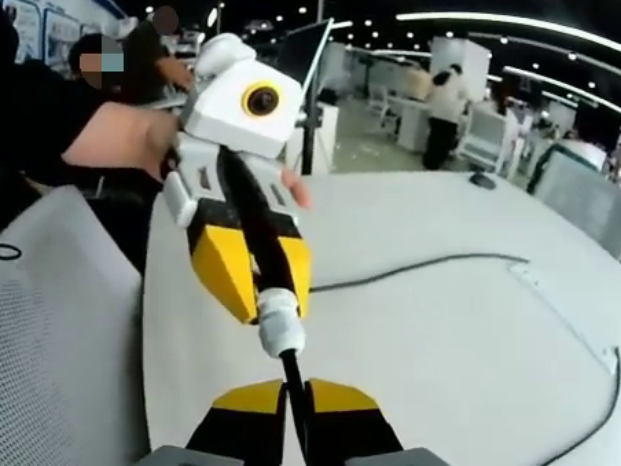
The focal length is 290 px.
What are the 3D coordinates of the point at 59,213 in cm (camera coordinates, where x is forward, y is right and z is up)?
(22.9, -27.1, 2.3)

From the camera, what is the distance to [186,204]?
146 millimetres

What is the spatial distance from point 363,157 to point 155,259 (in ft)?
10.880

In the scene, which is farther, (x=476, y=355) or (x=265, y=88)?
(x=476, y=355)

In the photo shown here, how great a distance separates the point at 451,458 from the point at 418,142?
4.158 meters

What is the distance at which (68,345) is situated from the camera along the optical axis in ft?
0.591

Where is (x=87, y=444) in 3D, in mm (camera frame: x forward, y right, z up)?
(132, -173, -170)

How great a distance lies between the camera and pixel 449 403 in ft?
0.761

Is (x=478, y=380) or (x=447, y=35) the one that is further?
(x=447, y=35)

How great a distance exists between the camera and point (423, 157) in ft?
11.626

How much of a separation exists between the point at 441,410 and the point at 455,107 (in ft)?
11.606

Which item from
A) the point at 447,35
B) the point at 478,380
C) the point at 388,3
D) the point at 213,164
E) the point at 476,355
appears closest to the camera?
the point at 213,164

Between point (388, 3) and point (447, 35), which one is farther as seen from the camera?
point (447, 35)

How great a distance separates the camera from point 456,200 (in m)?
0.690

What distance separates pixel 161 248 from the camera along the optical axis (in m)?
0.405

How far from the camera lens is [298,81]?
62.1 centimetres

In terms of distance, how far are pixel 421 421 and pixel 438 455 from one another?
0.136ft

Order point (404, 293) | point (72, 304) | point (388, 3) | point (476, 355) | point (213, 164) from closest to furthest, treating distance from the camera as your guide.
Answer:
1. point (213, 164)
2. point (72, 304)
3. point (476, 355)
4. point (404, 293)
5. point (388, 3)

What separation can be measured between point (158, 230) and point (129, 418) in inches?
12.80

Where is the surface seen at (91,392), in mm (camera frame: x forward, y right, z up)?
(173, -190, -142)

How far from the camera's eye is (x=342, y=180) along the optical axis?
0.701 meters

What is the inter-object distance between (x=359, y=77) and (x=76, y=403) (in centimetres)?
595.2

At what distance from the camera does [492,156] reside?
7.431 ft
